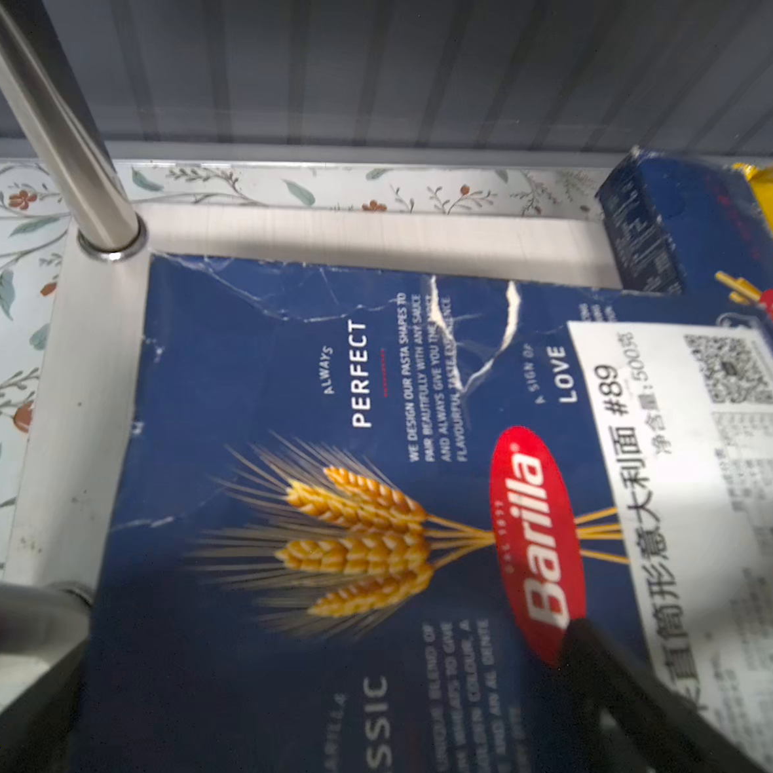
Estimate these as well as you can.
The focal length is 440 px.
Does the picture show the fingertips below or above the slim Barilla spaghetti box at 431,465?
In the picture, the fingertips are below the slim Barilla spaghetti box at 431,465.

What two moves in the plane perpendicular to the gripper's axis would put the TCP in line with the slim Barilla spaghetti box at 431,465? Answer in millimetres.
It's 23 mm to the right and 24 mm up.

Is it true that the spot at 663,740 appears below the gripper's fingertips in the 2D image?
Yes.

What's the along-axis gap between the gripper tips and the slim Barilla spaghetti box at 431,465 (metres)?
Around 0.029 m to go.

